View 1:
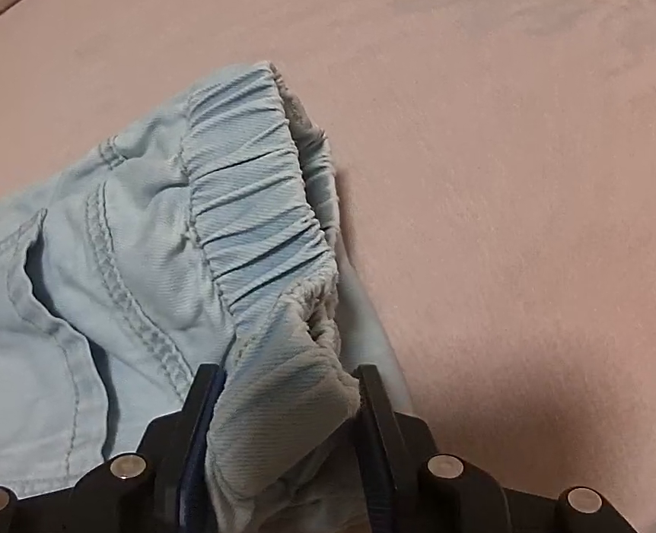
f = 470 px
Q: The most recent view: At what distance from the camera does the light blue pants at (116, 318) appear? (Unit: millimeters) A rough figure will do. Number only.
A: 146
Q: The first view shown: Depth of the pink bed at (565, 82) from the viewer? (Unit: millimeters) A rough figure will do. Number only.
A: 168
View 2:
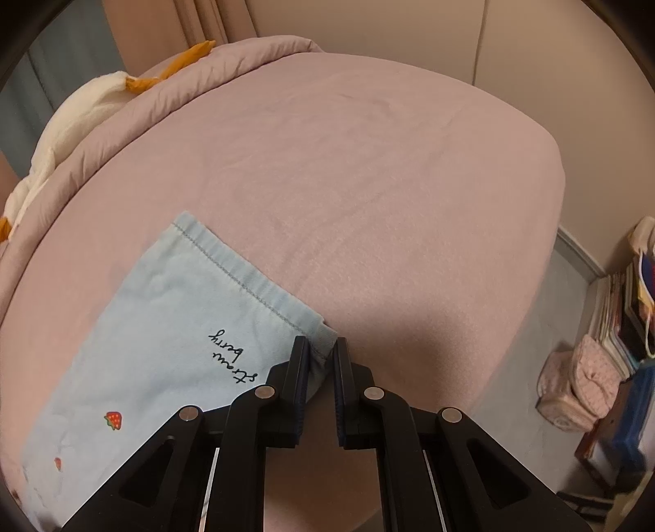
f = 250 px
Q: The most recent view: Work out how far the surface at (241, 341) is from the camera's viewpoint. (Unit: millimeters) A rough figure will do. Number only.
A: 129
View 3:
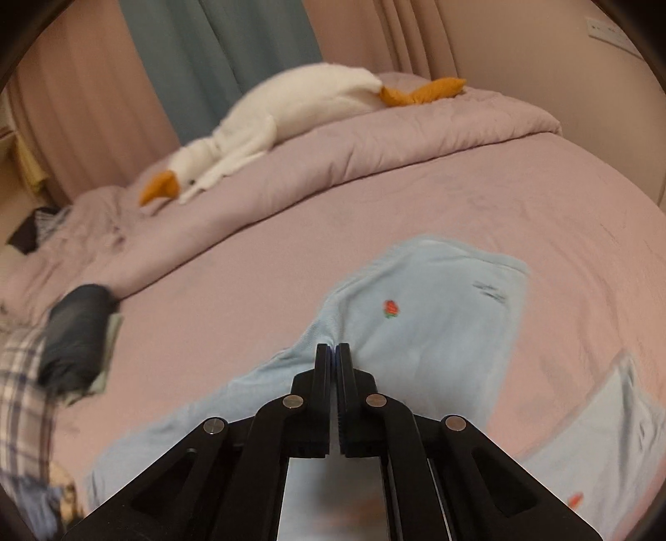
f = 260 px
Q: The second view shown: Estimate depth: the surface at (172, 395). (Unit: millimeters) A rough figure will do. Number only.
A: 117
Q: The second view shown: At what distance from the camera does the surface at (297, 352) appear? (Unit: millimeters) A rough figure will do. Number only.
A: 103
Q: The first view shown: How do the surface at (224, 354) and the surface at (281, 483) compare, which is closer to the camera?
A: surface at (281, 483)
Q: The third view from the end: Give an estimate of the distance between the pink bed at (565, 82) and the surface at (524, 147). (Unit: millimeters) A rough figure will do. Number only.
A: 44
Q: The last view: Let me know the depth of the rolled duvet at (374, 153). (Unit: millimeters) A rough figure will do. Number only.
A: 440
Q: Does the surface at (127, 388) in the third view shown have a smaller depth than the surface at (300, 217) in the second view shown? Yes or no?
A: no
